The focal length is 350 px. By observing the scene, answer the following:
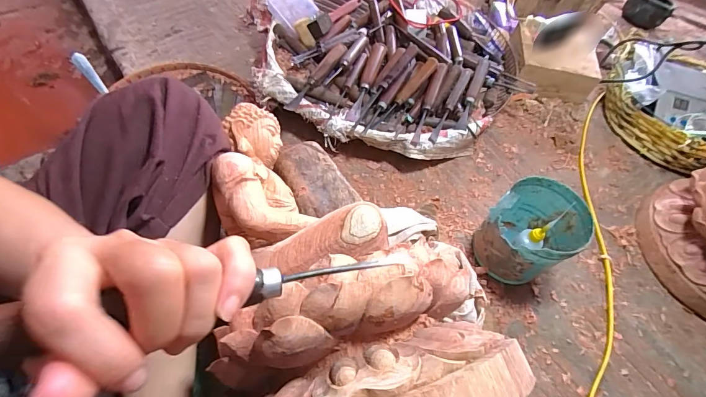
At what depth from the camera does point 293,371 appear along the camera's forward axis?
262mm

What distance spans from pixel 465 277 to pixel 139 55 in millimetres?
776

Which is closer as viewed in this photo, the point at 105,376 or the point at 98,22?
the point at 105,376

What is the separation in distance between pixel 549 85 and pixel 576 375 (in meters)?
0.537

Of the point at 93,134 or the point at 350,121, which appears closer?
the point at 93,134

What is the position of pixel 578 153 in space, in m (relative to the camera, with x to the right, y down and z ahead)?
(0.420, -0.084, 0.659)

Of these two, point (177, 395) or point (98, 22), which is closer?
point (177, 395)

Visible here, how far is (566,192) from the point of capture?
470mm

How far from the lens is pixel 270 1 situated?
2.328ft

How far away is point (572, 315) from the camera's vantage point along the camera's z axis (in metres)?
0.501

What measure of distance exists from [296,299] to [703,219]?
0.582m

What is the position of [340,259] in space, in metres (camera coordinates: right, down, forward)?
(-0.009, 0.043, 0.249)

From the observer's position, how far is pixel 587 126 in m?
0.706

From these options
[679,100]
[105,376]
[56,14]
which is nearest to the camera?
[105,376]

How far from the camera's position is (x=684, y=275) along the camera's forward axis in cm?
51.1

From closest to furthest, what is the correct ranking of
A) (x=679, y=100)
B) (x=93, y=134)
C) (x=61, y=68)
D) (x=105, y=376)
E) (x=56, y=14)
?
(x=105, y=376), (x=93, y=134), (x=679, y=100), (x=61, y=68), (x=56, y=14)

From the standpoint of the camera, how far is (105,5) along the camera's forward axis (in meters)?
0.816

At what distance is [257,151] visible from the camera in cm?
41.0

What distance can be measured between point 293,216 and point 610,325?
0.482 meters

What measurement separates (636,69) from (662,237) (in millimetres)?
403

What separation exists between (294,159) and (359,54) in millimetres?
289

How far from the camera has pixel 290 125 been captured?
637 millimetres

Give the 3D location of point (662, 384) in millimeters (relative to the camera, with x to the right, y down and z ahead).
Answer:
(405, 243, 462)
